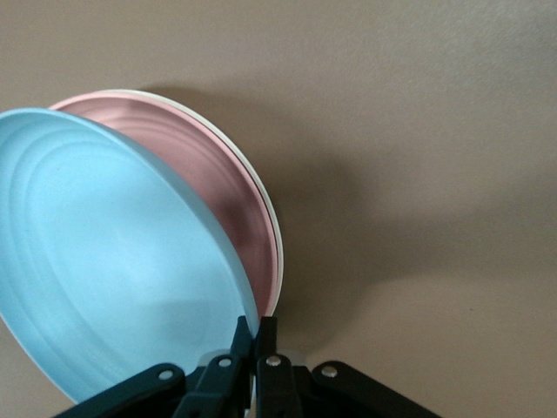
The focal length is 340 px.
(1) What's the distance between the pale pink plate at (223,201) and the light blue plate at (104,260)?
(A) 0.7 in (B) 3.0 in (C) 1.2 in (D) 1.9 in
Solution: B
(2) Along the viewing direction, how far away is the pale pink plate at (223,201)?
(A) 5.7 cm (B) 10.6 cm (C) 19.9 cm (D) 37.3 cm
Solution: C
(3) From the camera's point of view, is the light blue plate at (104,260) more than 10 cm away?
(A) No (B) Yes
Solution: B
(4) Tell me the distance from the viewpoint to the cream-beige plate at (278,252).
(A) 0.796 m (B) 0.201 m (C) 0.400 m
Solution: B
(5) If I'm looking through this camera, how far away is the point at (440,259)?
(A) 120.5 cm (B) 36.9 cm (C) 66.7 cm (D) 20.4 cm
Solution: D
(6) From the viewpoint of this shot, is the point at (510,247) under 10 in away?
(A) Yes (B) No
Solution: A
